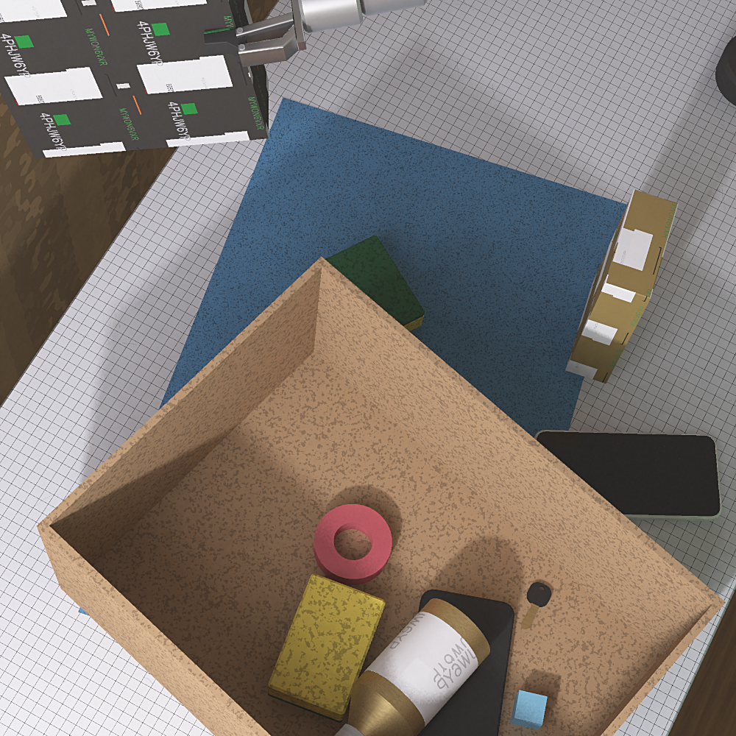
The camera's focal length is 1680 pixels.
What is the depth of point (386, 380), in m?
1.37
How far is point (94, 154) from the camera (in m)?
1.89
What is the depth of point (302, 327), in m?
1.37
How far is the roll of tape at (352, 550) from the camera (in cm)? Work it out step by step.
True span ≈ 6.6 cm
Endpoints: (352, 504), (352, 584)
Span in the image = 584 - 504 = 80 px
Depth = focal length * true span / span in the image = 1680 * 6.6 / 80 = 138.6 cm
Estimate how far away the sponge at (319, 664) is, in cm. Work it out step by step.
True span ≈ 10.1 cm
Endpoints: (303, 708), (348, 587)
Span in the image = sqrt((348 - 303)^2 + (708 - 587)^2) = 129 px
Depth = focal length * true span / span in the image = 1680 * 10.1 / 129 = 131.5 cm
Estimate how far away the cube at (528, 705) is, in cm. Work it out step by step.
True span ≈ 2.6 cm
Endpoints: (524, 726), (532, 693)
Span in the image = sqrt((532 - 524)^2 + (726 - 693)^2) = 34 px
Depth = focal length * true span / span in the image = 1680 * 2.6 / 34 = 128.5 cm
